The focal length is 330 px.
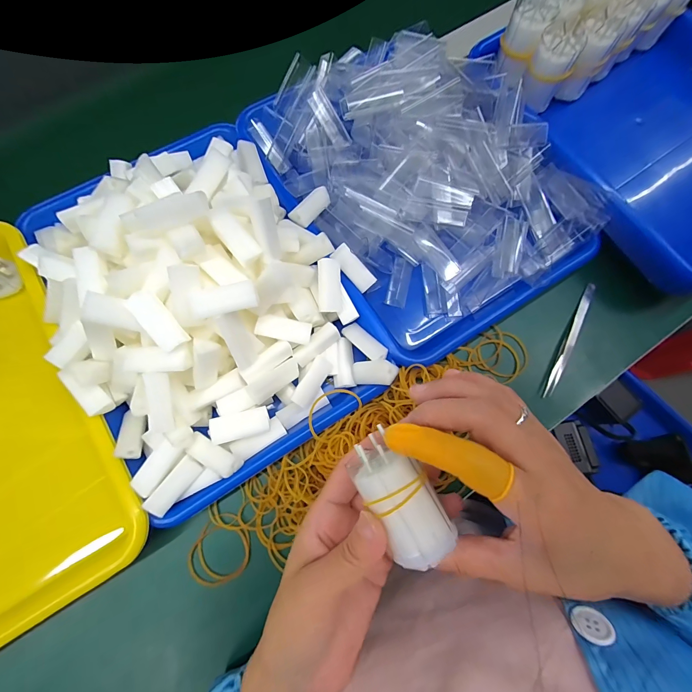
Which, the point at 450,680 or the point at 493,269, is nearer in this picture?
the point at 450,680

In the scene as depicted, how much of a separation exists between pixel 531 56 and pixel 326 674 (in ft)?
1.721

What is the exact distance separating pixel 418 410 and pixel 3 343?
430 mm

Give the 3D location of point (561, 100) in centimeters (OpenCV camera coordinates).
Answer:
(24.2, -27.5, 36.6)

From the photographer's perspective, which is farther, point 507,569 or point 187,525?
point 187,525

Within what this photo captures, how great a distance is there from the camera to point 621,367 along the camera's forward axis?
34.1 centimetres

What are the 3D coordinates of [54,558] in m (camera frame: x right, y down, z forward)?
(-0.335, 0.245, 0.376)

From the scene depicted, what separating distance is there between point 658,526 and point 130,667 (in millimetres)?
393

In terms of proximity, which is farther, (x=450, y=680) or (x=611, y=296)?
(x=611, y=296)

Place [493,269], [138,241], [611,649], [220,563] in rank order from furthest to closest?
[493,269] > [220,563] > [138,241] > [611,649]

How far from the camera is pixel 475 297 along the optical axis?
1.058ft

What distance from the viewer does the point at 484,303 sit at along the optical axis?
32.0 cm

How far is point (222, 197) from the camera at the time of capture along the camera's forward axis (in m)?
0.262

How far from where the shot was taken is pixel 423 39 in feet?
1.013

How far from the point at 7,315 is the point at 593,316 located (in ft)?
1.995

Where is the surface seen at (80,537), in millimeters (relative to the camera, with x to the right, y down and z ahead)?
(-327, 235, 402)

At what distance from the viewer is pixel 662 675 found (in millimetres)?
160

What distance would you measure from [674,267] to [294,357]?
13.90 inches

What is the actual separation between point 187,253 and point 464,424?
0.210 m

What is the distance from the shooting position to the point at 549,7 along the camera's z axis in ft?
1.017

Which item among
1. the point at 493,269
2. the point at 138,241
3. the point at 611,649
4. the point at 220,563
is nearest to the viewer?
the point at 611,649

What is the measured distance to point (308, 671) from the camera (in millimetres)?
180

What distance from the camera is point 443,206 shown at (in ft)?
1.004
